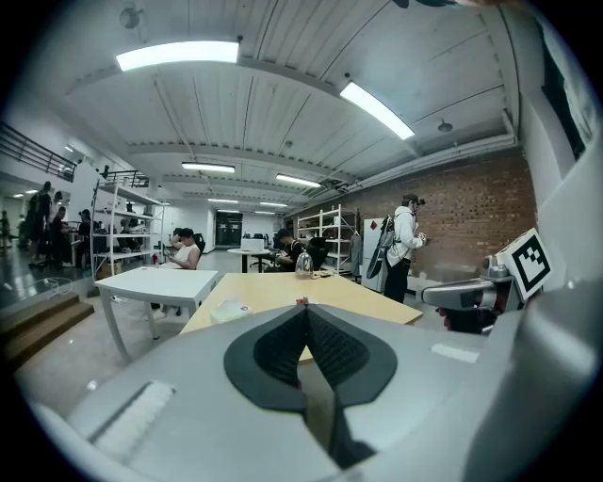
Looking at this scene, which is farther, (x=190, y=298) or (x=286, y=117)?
(x=286, y=117)

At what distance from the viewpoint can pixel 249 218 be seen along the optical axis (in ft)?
17.543

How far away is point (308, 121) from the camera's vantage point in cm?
187.4

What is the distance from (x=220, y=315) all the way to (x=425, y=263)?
3.219m

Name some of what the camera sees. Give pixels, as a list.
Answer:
- strawberry [301,300]

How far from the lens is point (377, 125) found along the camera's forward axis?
63.30 inches

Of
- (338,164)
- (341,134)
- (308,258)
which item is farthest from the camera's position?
(338,164)

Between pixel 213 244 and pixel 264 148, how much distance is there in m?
4.311

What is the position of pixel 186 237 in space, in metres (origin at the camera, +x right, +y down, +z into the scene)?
(-1.681, 0.014, 1.707)

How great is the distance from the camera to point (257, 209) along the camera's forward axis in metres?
5.261

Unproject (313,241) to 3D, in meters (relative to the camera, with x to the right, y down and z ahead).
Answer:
(0.136, 0.062, 1.879)

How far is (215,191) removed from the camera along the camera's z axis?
15.292 ft

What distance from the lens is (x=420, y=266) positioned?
230.3 centimetres

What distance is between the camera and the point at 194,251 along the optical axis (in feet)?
5.572

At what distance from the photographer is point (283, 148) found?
8.525ft

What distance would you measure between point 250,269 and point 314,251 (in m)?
2.908

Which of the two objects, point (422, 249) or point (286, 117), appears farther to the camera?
point (422, 249)

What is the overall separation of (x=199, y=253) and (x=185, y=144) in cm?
224.8
